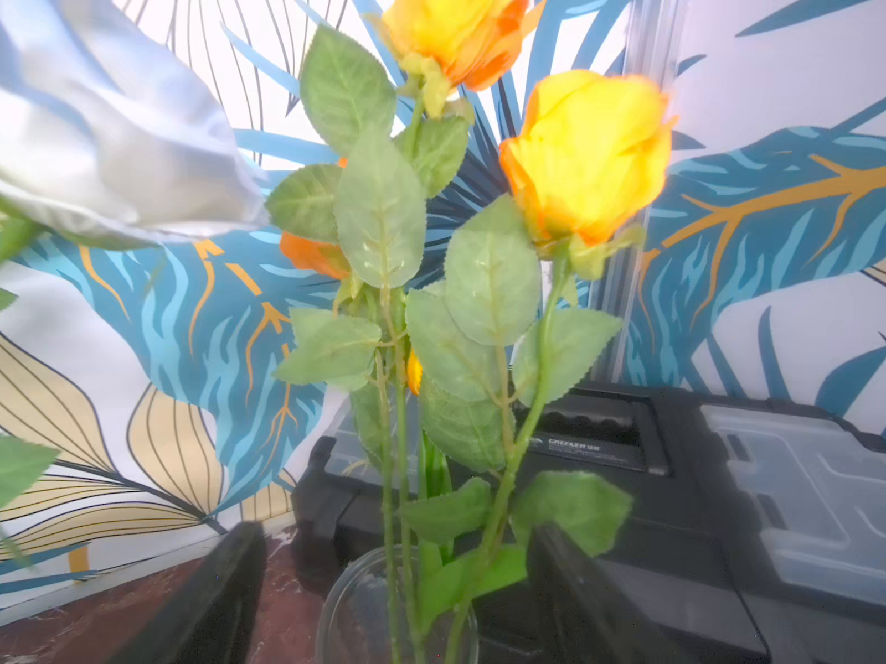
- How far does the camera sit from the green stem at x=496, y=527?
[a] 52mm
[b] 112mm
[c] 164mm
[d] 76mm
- c
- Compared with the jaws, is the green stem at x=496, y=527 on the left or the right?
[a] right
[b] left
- a
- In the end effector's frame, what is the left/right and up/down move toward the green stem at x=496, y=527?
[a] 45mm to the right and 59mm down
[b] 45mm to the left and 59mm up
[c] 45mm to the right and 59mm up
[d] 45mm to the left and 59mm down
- a
